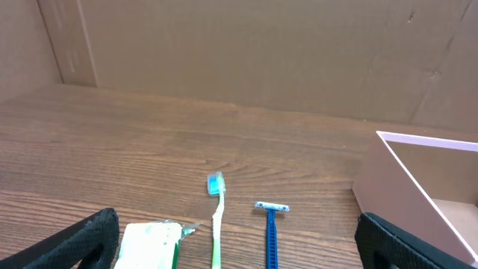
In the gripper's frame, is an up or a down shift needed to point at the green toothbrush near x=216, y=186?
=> Down.
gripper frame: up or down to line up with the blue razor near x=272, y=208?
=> Down.
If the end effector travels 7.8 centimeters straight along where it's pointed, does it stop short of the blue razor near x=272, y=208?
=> Yep.
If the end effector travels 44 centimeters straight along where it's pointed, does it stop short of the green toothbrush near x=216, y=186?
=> Nope.
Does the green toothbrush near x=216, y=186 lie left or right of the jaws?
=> Left.
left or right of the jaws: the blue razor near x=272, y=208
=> Right.
